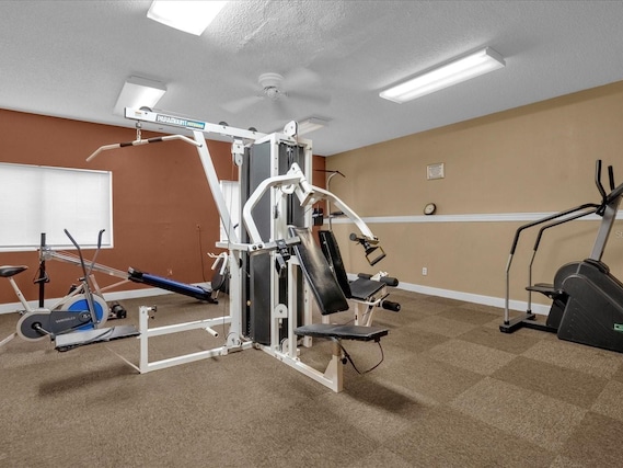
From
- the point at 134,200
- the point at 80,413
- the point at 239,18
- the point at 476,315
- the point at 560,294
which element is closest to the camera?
the point at 80,413

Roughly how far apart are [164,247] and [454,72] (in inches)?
180

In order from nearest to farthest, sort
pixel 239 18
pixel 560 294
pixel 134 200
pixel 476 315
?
pixel 239 18, pixel 560 294, pixel 476 315, pixel 134 200

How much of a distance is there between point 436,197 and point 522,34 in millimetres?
2802

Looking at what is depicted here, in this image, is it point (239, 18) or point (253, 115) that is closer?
point (239, 18)

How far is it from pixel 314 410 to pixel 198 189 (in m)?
4.45

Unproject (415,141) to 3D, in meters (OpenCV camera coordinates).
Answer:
(1.69, -1.50, 5.55)

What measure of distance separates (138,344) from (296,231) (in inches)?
76.9

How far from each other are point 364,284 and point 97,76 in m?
3.37

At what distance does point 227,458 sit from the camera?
163 centimetres

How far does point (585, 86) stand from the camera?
371 cm

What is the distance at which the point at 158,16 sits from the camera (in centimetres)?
234

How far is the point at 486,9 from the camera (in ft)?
7.75

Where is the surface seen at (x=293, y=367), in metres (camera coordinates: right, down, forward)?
(-0.14, 1.04, 2.64)

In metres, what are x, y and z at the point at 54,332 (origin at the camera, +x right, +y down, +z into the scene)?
(-2.31, 0.88, 3.00)

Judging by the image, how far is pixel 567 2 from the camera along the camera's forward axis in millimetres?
2300

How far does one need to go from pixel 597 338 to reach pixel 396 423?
2352 millimetres

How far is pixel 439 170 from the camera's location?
5.22 m

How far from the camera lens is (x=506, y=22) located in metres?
2.52

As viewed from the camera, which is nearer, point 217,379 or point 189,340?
point 217,379

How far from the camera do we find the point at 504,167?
14.8 ft

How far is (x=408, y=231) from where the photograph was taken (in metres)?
5.66

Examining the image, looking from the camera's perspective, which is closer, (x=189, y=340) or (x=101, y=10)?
(x=101, y=10)
